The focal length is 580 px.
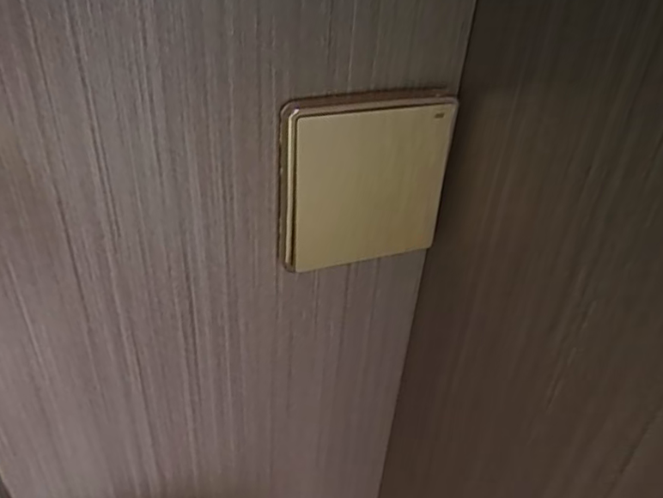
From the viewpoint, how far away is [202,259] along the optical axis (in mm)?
276

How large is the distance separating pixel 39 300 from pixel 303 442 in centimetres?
20.3

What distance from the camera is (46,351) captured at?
10.67 inches

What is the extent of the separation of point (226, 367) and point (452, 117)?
0.18 m

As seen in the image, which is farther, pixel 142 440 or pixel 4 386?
pixel 142 440

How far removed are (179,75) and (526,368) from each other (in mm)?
201

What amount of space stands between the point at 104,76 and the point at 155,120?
2.5 centimetres

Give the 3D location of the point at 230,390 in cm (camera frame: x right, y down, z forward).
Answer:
(-5.8, 8.2, 33.4)

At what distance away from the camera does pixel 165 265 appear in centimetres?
26.9

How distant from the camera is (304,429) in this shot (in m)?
0.38

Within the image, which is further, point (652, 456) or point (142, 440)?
point (142, 440)

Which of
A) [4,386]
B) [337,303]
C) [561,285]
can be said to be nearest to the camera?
[561,285]

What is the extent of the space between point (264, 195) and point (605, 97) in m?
0.15

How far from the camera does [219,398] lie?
0.33 m

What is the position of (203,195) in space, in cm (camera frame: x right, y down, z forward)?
(-5.7, -2.4, 25.7)

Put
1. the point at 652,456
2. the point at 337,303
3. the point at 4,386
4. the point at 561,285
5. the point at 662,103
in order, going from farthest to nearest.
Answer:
the point at 337,303 → the point at 4,386 → the point at 561,285 → the point at 652,456 → the point at 662,103

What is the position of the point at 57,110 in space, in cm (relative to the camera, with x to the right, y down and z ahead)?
(-10.1, -5.1, 21.4)

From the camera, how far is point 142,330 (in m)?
0.28

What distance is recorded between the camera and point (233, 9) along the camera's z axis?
0.714 ft

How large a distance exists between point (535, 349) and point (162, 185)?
181mm

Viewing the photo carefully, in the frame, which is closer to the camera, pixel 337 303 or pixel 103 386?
pixel 103 386

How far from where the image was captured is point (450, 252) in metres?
0.31

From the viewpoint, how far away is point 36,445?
30.1 centimetres
